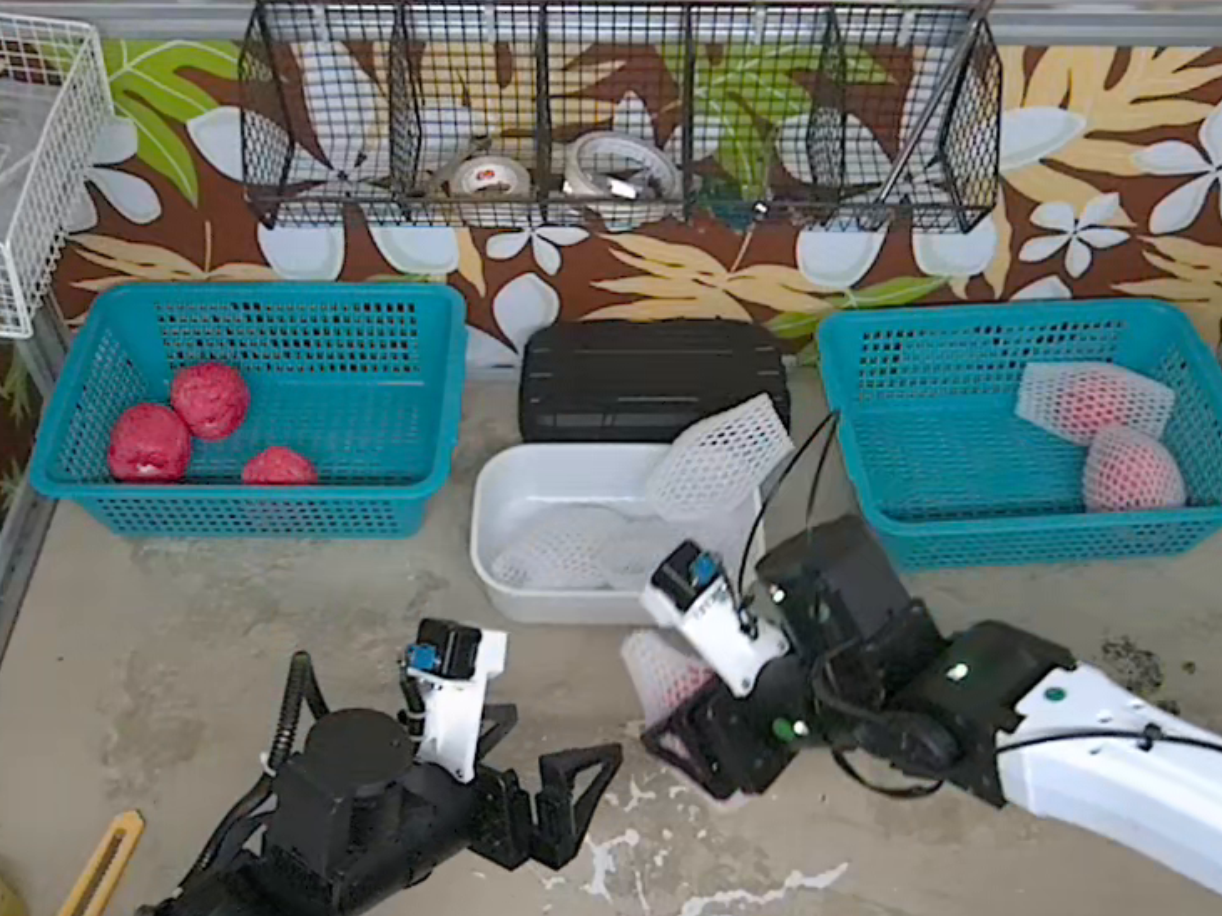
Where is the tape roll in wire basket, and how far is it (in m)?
(487, 173), 0.979 m
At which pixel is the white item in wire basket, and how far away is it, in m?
(607, 162), 1.012 m
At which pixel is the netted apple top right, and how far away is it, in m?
(1087, 402), 1.133 m
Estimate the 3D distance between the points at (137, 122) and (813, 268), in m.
0.620
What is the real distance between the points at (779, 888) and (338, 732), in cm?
41.2
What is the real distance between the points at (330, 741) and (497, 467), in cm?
46.3
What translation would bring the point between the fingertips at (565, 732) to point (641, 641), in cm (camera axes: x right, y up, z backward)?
5.1, 5.9, -2.1
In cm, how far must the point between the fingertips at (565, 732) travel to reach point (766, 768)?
14.4
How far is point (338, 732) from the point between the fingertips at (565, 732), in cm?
20.7
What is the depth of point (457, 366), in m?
1.115
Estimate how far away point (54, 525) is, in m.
1.121
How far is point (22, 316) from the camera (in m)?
0.819
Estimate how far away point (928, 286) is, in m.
1.187
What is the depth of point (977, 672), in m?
0.609
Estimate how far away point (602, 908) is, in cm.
89.7
